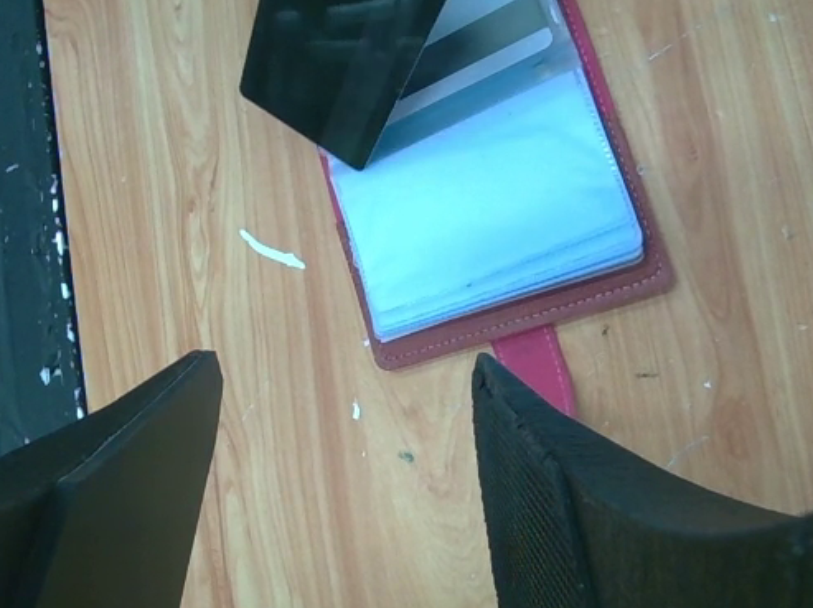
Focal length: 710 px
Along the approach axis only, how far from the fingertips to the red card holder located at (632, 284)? 6.0 centimeters
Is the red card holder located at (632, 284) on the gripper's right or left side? right
